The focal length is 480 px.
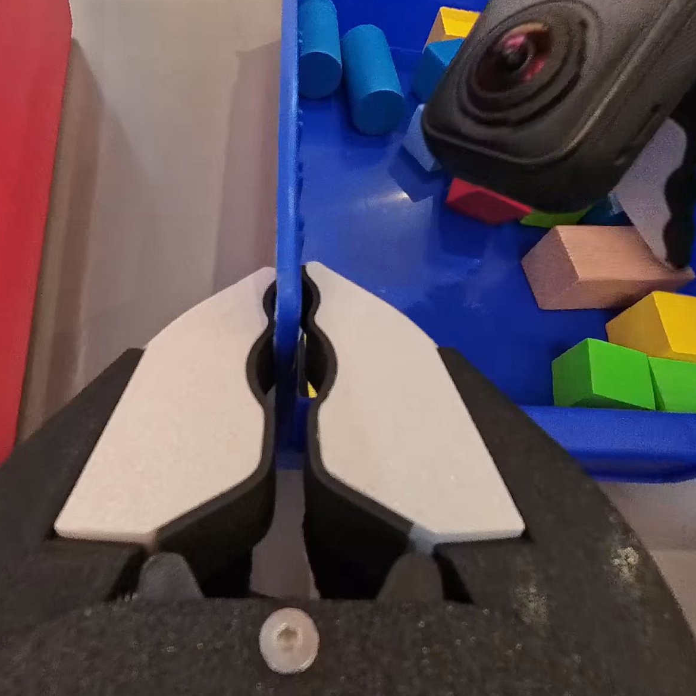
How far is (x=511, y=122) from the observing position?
9.4 cm

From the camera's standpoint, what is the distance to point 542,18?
91 millimetres

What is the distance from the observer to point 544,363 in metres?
0.226

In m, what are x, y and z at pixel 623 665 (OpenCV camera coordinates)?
(0.028, 0.033, 0.057)

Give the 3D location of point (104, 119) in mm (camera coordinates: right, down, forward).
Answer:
(-129, -121, 229)

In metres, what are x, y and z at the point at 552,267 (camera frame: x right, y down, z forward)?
(0.091, -0.038, 0.227)

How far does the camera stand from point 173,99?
24.7cm

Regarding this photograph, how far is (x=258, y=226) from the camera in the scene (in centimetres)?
22.4

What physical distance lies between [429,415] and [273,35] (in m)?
0.307

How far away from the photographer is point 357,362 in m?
0.093

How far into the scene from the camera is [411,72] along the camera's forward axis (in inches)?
11.83

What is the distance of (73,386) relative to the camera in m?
0.172

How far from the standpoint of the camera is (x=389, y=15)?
0.288 meters
